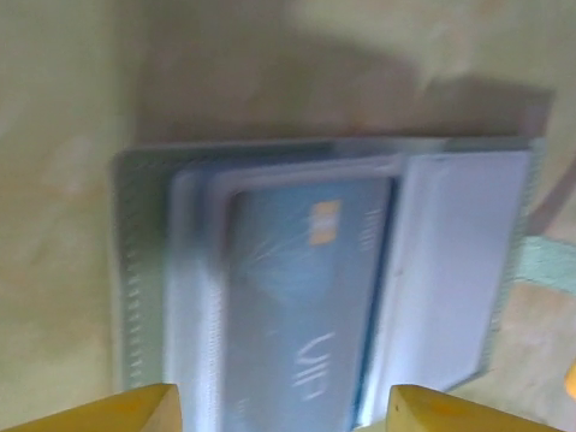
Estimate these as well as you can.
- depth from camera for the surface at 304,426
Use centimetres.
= 13.7
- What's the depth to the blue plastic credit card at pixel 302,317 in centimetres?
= 12.1
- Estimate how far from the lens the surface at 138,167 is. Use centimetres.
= 9.4
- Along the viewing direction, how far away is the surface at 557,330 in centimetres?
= 26.0
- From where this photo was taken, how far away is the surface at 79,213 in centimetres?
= 9.3
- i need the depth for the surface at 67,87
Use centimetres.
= 8.6
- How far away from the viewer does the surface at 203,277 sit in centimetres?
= 10.3
